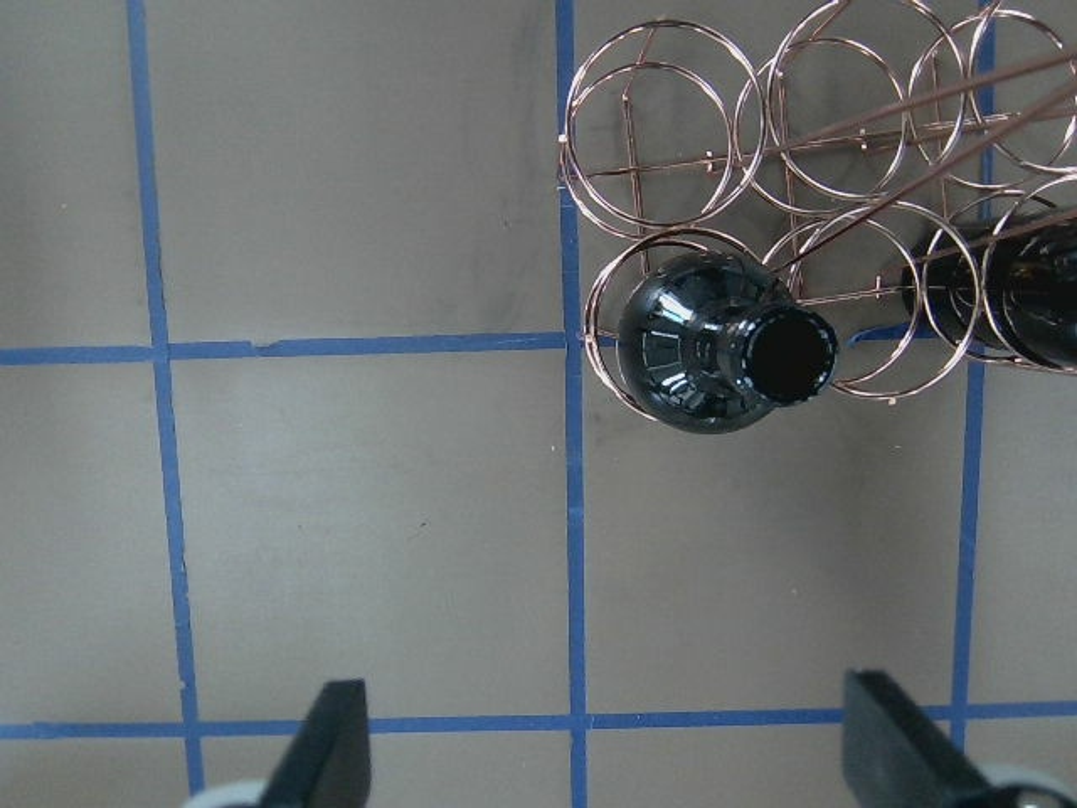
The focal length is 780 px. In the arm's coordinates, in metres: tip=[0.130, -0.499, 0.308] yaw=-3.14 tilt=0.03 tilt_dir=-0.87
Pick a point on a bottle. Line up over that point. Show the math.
Bottle: at (719, 349)
Going straight down, the gripper lands at: (574, 464)
Error right in the image ≈ 0.040 m
Error up in the image ≈ 0.070 m
Image right, in the arm's axes = (cos(yaw), sin(yaw)) = (cos(-3.14), sin(-3.14)) = (-1.000, -0.002)
Image up, in the arm's axes = (-sin(yaw), cos(yaw)) = (0.002, -1.000)
Move = error right × image right + error up × image up = 0.040 × (-1.000, -0.002) + 0.070 × (0.002, -1.000) = (-0.040, -0.070) m
Goal = tip + move = (0.130, -0.499) + (-0.040, -0.070) = (0.090, -0.569) m
Distance to move = √((-0.040)² + (-0.070)²) = 0.081 m
Lined up to begin with (within 0.02 m)? 0.081 ≥ 0.02, so no
